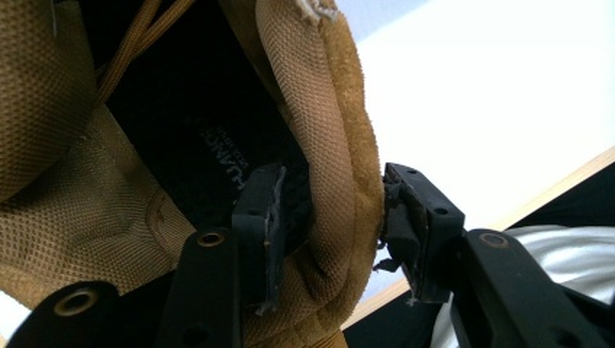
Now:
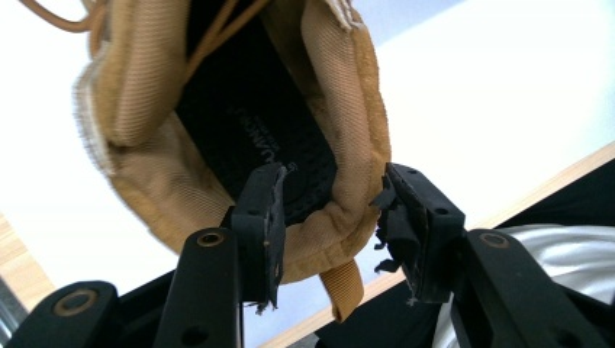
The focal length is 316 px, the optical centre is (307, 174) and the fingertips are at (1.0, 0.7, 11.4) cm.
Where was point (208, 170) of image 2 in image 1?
[162, 194]
